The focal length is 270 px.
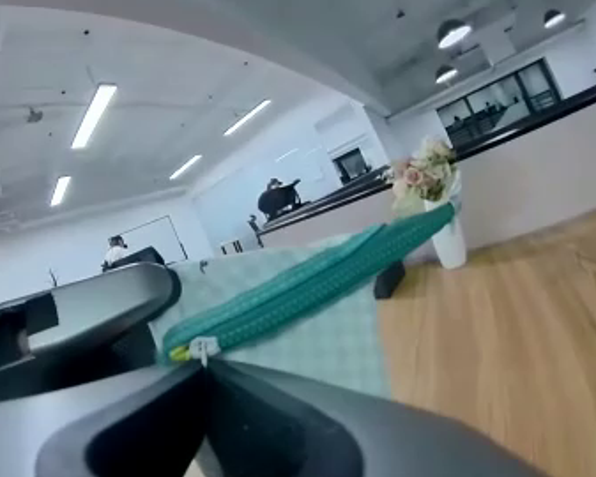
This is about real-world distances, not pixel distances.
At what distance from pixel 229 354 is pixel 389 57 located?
6270mm

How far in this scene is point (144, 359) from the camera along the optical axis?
0.365 ft

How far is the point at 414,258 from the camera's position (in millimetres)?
809

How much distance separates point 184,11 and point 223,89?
12.173ft

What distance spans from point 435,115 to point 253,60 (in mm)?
4296

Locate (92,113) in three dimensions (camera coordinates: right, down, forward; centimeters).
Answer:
(-211.7, -138.7, 211.5)

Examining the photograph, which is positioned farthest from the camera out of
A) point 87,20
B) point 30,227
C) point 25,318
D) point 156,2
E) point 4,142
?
point 30,227

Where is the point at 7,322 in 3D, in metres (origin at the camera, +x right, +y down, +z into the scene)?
(-0.137, 0.046, 0.077)

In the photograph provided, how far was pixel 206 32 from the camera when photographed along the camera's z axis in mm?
1261

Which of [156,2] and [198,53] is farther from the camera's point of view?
[198,53]

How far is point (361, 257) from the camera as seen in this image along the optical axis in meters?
0.141

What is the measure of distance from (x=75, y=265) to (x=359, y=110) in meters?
6.351

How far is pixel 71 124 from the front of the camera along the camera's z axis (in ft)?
9.457

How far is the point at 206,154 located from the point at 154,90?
2.404m

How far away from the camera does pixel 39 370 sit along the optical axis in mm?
77

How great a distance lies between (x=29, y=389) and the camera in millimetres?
73

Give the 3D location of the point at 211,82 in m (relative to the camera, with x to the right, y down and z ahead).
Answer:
(-1.322, -2.684, 3.954)

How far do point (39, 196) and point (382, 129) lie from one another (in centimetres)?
730.5

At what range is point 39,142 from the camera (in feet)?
8.900

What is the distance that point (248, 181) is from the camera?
561.5cm

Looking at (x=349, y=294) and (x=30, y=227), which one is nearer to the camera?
(x=349, y=294)

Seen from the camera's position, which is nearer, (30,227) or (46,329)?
(46,329)

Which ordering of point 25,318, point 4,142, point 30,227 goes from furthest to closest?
point 30,227, point 4,142, point 25,318
